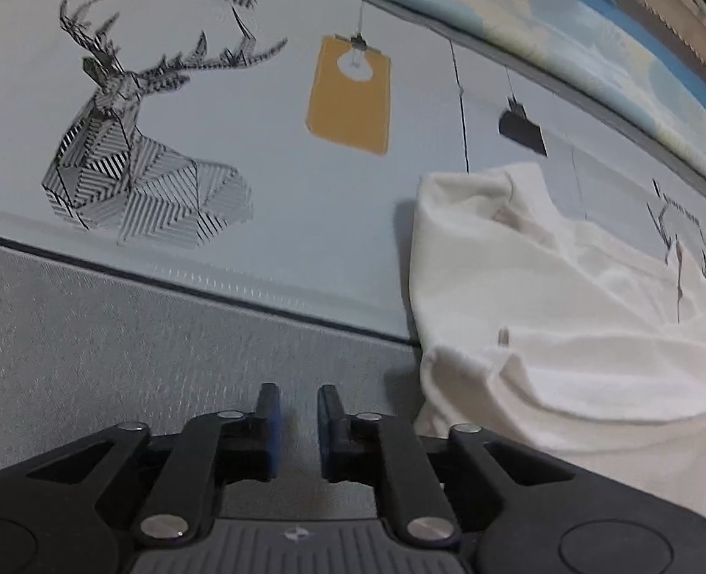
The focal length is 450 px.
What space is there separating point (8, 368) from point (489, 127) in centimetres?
38.0

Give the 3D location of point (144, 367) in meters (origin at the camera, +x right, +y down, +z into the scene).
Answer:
(-0.098, 0.039, 0.197)

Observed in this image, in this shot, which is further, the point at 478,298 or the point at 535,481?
the point at 478,298

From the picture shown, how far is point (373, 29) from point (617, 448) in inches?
15.50

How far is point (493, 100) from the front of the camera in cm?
37.7

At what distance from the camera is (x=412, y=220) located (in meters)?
0.287

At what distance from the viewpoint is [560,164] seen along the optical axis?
1.254 feet

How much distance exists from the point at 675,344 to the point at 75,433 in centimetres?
47.3

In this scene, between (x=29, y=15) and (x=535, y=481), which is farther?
(x=29, y=15)

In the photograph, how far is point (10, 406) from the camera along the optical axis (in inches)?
6.44

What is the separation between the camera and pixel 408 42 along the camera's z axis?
365 mm

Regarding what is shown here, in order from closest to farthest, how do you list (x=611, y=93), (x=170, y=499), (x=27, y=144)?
1. (x=170, y=499)
2. (x=27, y=144)
3. (x=611, y=93)

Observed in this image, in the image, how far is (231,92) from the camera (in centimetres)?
27.2

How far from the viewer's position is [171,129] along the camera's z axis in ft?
0.810

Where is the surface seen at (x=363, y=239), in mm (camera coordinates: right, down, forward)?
(6, -28, 267)

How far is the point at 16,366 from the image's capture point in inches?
6.74

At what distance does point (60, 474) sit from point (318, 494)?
157mm

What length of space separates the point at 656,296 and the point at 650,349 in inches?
2.75

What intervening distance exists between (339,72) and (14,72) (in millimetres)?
237

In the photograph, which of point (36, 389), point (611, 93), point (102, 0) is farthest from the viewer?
point (611, 93)

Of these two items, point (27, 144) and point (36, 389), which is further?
point (27, 144)

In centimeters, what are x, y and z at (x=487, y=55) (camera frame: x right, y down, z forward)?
(14.3, -23.5, 41.0)

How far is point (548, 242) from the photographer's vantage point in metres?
0.312
